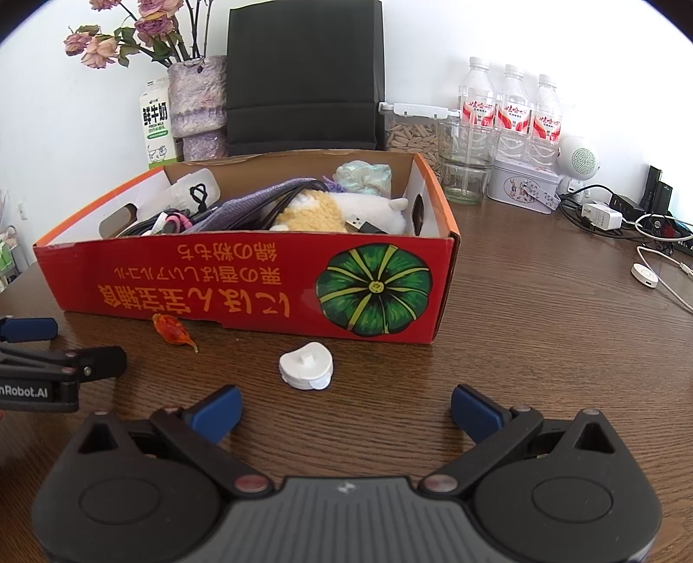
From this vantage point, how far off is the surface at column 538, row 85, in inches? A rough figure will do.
Roughly 15 inches.
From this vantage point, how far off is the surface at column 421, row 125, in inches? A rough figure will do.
Roughly 16 inches.
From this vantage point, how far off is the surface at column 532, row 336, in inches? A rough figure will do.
Roughly 8 inches.
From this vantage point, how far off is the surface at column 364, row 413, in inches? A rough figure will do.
Roughly 6 inches.
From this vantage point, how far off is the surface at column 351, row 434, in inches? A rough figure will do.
Roughly 6 inches.
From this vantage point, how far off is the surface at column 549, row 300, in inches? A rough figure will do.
Roughly 9 inches.
